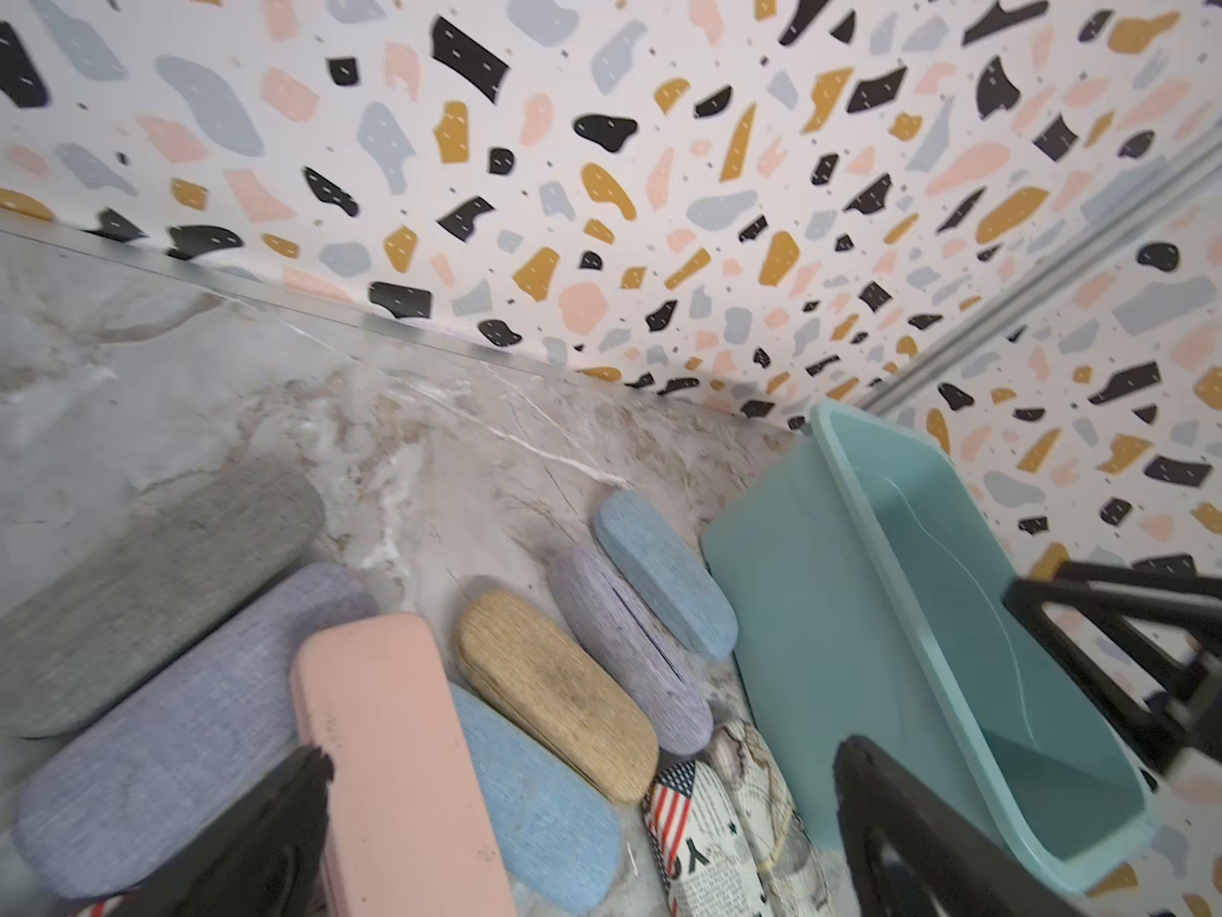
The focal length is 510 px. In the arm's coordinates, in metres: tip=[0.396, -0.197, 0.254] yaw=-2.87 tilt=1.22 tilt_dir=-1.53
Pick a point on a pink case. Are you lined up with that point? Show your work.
Pink case: pixel (412, 857)
Where the gripper would land if lowered straight down: (362, 857)
Gap right in the picture ≈ 0.021 m
Gap up in the picture ≈ 0.001 m
Picture right, in the arm's axes = (cos(yaw), sin(yaw)) = (cos(-2.87), sin(-2.87)) = (-0.963, -0.268)
Picture up, in the arm's axes = (-sin(yaw), cos(yaw)) = (0.268, -0.963)
Move = gap right · picture right + gap up · picture up = 0.021 · (-0.963, -0.268) + 0.001 · (0.268, -0.963) = (-0.020, -0.007) m
New position = tip + move = (0.396, -0.197) + (-0.020, -0.007) = (0.376, -0.204) m
Distance to move = √((-0.020)² + (-0.007)²) = 0.021 m
Lined up (within 0.02 m)? 0.021 ≥ 0.02, so no
